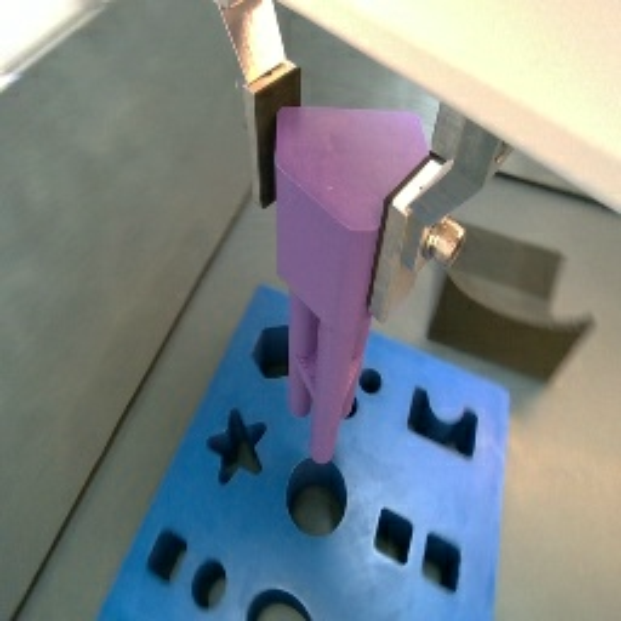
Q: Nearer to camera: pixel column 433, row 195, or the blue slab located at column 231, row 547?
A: pixel column 433, row 195
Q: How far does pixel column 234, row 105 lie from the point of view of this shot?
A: 18.2 inches
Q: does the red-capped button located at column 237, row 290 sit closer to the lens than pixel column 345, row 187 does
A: not in view
